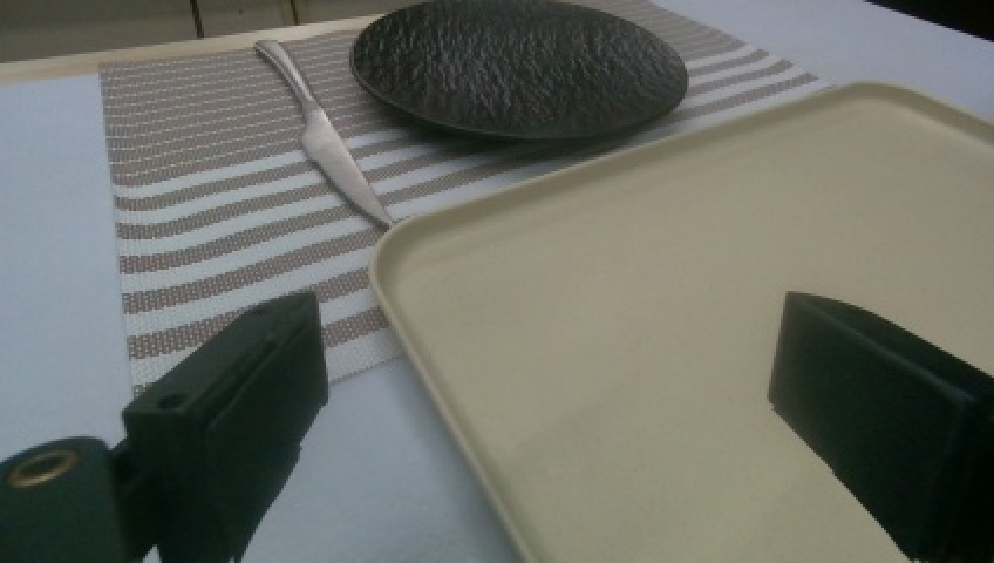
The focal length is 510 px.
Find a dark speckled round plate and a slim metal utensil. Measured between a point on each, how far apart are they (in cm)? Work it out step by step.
Dark speckled round plate: at (509, 69), depth ≈ 33.7 cm
Slim metal utensil: at (327, 151), depth ≈ 27.2 cm
Offset in the image plane ≈ 12.2 cm
Depth offset = 33.7 - 27.2 = 6.5 cm
Straight-line distance = sqrt(offset in the image plane^2 + depth offset^2) = sqrt(12.2^2 + 6.5^2) = 13.8 cm
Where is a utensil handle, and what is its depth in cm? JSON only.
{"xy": [270, 48], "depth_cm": 35.3}
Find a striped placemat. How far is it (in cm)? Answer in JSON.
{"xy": [240, 233], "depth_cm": 22.4}
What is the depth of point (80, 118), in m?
0.281
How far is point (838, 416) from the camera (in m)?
0.079
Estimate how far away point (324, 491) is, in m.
0.152
